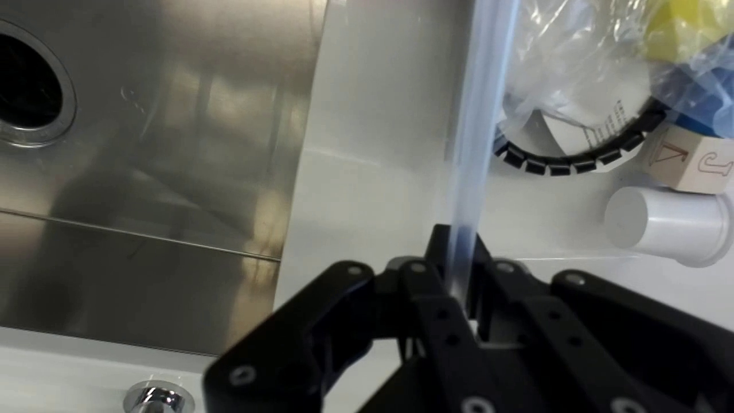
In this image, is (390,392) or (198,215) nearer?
(390,392)

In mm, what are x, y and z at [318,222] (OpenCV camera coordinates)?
(-33, 10, 274)

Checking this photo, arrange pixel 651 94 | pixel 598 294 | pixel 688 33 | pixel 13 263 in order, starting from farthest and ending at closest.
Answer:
pixel 13 263, pixel 651 94, pixel 688 33, pixel 598 294

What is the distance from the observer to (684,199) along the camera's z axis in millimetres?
241

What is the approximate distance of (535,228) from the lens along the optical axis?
27.9 cm

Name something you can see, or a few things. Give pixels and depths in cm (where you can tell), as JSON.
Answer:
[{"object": "brushed steel sink", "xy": [200, 287], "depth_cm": 43.0}, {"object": "pale wooden lettered block", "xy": [691, 158], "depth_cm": 23.7}, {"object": "black segmented band", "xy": [559, 167]}, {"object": "white plastic cylinder", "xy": [665, 223], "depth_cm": 23.8}, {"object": "crumpled clear plastic bag", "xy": [579, 69]}]

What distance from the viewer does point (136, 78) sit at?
0.393 m

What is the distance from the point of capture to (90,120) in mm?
410

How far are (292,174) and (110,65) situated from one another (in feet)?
0.630

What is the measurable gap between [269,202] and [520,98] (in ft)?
0.984

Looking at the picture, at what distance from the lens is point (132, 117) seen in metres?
0.410

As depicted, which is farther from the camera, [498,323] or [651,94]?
[651,94]

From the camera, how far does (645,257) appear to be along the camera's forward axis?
29.3cm

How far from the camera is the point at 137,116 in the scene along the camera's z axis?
40.9cm

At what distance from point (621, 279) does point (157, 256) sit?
1.421ft

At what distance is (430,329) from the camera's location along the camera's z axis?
9.2 cm

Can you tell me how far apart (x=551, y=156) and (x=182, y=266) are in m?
0.376

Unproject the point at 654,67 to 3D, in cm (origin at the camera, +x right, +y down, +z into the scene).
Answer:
(14.9, -7.4, 22.1)
